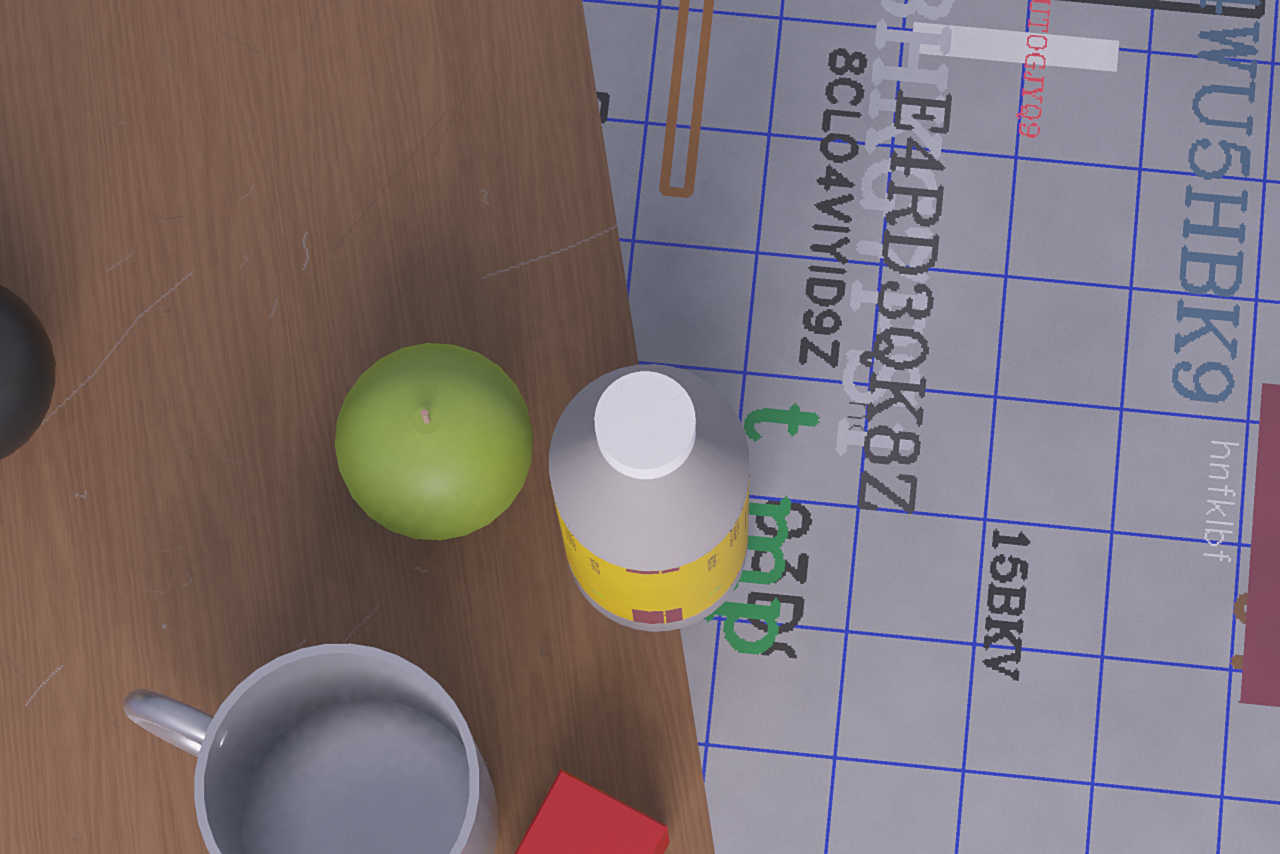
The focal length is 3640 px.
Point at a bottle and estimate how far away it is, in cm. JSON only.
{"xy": [652, 495], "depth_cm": 110.3}
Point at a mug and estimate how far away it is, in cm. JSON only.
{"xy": [332, 759], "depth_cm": 123.6}
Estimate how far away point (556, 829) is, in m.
1.19
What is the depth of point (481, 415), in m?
1.21
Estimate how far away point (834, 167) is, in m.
1.28
